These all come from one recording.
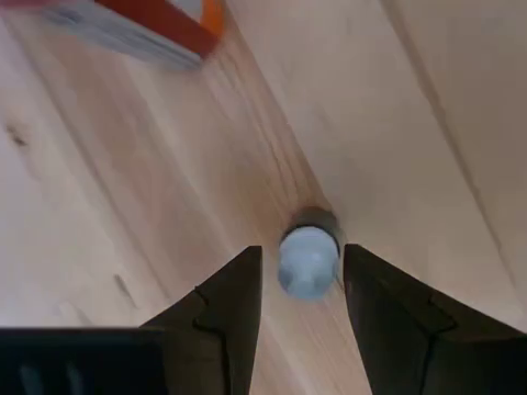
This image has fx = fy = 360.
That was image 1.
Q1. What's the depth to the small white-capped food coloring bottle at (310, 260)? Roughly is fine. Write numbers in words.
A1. Ten centimetres

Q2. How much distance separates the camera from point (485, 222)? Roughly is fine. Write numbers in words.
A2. Twelve centimetres

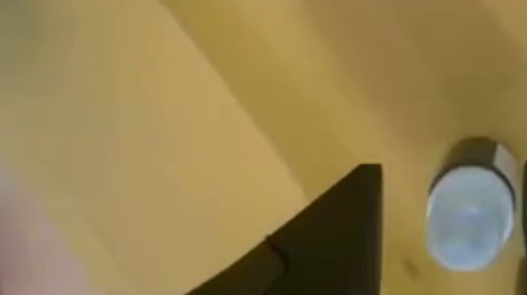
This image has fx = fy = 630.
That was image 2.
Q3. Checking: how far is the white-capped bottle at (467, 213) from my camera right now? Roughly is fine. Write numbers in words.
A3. Twelve centimetres

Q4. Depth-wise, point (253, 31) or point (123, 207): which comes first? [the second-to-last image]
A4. Point (253, 31)

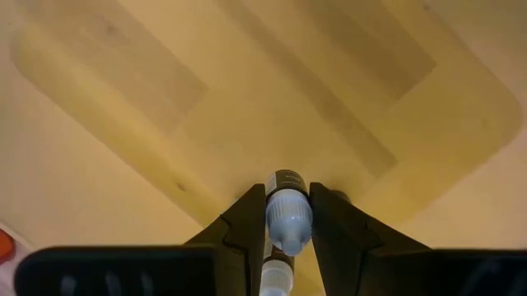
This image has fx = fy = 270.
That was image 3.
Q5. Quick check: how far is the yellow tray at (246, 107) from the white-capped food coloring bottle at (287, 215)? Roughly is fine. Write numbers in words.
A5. Seven centimetres

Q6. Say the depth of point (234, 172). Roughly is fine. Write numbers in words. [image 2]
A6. Eighteen centimetres

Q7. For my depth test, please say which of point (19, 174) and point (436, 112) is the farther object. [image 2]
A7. Point (19, 174)

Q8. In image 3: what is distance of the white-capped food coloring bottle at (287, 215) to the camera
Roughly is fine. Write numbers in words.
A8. Nine centimetres

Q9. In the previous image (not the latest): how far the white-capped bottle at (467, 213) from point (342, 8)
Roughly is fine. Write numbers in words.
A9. Six centimetres

